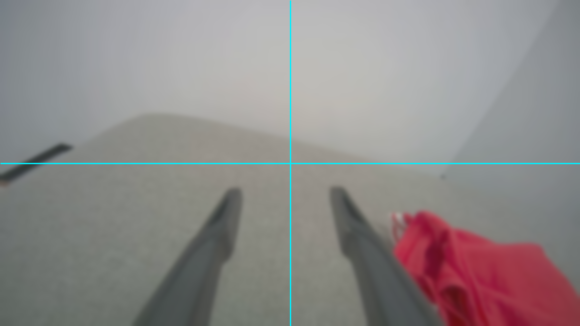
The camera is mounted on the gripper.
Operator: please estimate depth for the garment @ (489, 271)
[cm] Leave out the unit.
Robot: 20.5
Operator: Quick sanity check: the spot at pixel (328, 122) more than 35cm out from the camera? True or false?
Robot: true
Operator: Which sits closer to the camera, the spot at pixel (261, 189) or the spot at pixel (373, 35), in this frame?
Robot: spot at pixel (261, 189)
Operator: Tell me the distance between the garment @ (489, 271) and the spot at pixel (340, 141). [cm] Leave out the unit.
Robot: 54.5
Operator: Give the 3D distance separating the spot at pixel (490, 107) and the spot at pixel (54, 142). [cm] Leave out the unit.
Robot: 148.5
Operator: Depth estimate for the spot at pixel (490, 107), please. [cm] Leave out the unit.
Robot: 64.2
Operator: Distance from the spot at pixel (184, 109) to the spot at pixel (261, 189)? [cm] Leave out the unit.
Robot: 52.8
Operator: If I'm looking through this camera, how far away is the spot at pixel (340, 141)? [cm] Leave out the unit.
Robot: 72.4
